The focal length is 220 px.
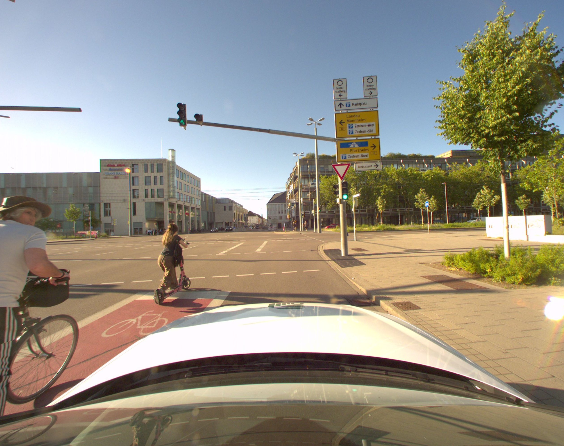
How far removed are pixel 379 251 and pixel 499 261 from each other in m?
5.35

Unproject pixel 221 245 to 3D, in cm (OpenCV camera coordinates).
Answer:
(-442, 166, 1599)

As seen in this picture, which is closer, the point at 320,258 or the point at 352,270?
the point at 352,270

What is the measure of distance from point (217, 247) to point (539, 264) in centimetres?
1380

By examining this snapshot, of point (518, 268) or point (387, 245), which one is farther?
point (387, 245)

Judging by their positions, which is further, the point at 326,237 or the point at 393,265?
the point at 326,237

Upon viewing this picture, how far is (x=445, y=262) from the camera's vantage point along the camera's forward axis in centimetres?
645

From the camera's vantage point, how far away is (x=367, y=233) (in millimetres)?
24618

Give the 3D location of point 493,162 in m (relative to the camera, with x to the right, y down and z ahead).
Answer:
(5.57, -1.56, 5.64)

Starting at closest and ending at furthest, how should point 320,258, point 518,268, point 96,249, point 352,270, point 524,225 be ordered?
point 518,268 < point 352,270 < point 320,258 < point 524,225 < point 96,249

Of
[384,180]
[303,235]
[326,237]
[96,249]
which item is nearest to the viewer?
[96,249]

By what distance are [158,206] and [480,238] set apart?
68.7 meters

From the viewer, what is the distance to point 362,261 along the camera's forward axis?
25.7 ft

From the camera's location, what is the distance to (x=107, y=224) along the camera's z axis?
5919cm

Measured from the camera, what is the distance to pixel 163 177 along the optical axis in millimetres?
60454

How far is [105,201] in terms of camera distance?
59204 mm

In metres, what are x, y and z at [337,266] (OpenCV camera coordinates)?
(1.91, 1.48, 7.42)

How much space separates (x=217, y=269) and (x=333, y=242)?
10855mm

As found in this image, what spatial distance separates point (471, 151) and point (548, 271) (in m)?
3.32

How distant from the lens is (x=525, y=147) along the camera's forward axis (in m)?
5.26

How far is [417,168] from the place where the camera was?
194 ft

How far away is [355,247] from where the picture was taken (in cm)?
1234

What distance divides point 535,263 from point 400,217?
58802mm
